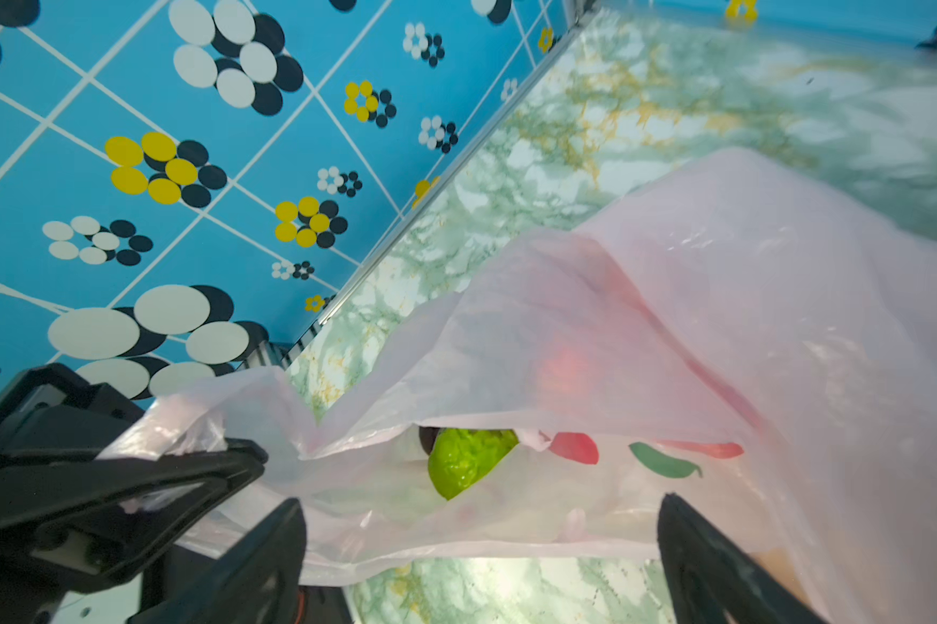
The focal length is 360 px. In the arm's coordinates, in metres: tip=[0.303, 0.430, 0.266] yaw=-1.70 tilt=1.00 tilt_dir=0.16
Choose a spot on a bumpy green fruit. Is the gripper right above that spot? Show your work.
Bumpy green fruit: pixel (467, 453)
Going straight down, the gripper lands at: (599, 507)
Offset right in the picture ≈ -0.066 m
Offset up in the picture ≈ 0.032 m
Picture right, in the arm's axes = (cos(yaw), sin(yaw)) = (cos(-1.70), sin(-1.70)) = (-0.129, -0.992)
Picture up, in the arm's axes = (-sin(yaw), cos(yaw)) = (0.992, -0.129)
Move = offset right · picture right + offset up · picture up = -0.066 · (-0.129, -0.992) + 0.032 · (0.992, -0.129) = (0.040, 0.061) m
New position = tip + move = (0.303, 0.430) + (0.040, 0.061) = (0.343, 0.491) m
Distance to move = √(0.040² + 0.061²) = 0.073 m
Lined up (within 0.02 m)? 0.073 ≥ 0.02, so no
